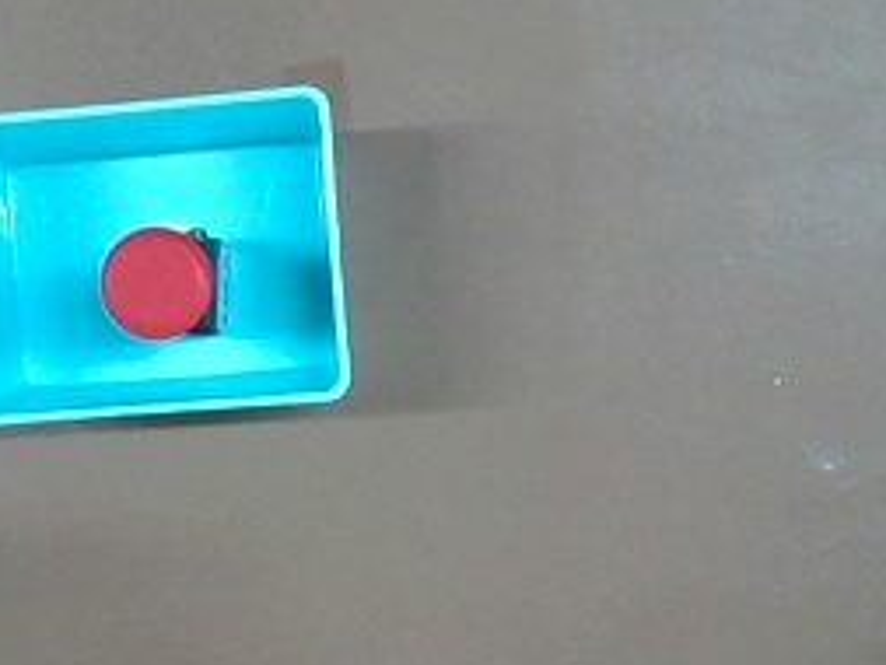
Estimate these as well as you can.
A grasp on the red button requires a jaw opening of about 39 mm.
